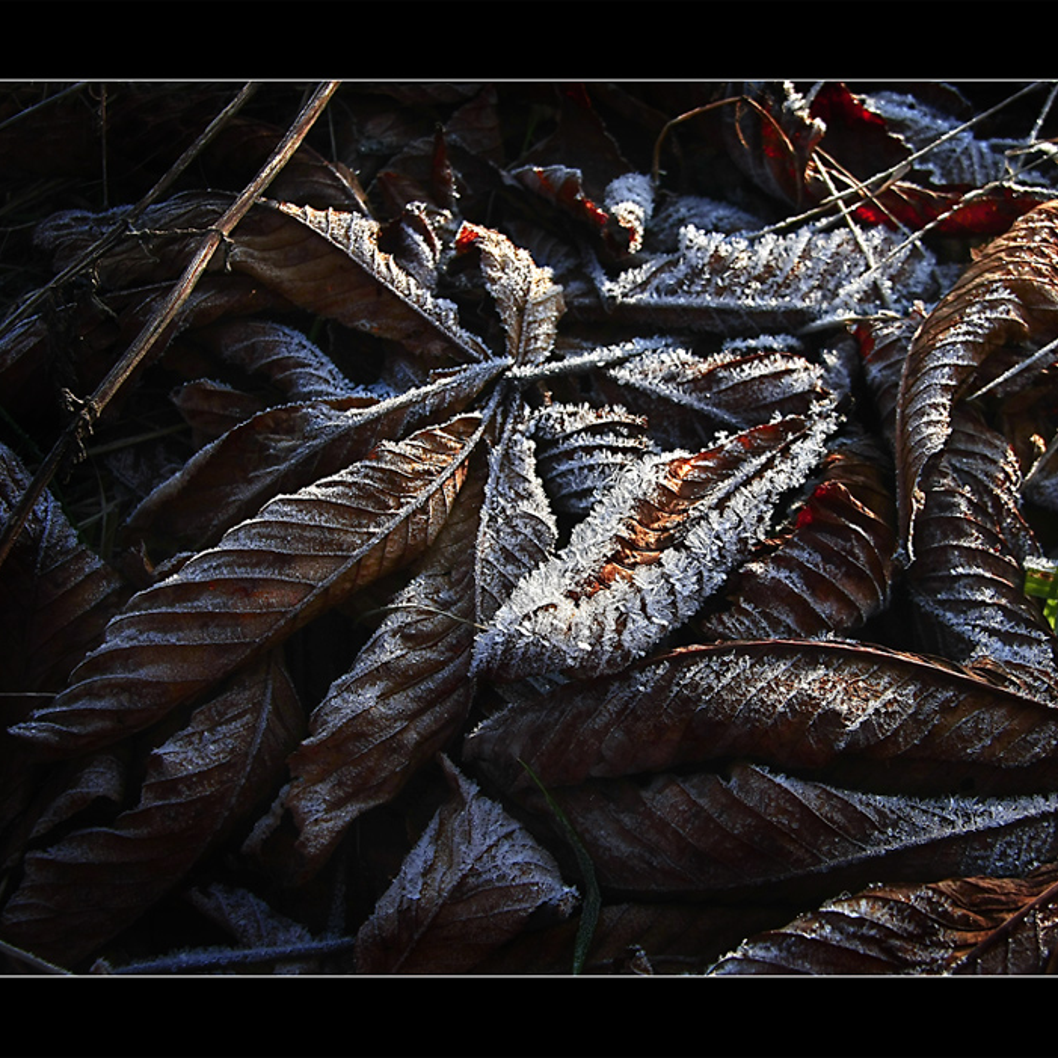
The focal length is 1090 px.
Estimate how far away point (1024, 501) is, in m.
0.33
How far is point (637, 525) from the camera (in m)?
0.29
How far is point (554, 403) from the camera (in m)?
0.33
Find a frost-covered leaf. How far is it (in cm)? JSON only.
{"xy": [803, 719], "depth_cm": 27.1}
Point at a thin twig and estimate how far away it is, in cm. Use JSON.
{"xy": [115, 381], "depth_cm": 31.0}
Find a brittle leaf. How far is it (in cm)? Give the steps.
Position in the image: (261, 587)
Edge pixels: (35, 741), (479, 433)
Apparent size = sqrt((479 - 35)^2 + (741 - 433)^2) = 540 px
Physical size: about 13.9 cm
Distance = focal length * physical size / apparent size = 1090 * 13.9 / 540 = 28.1 cm
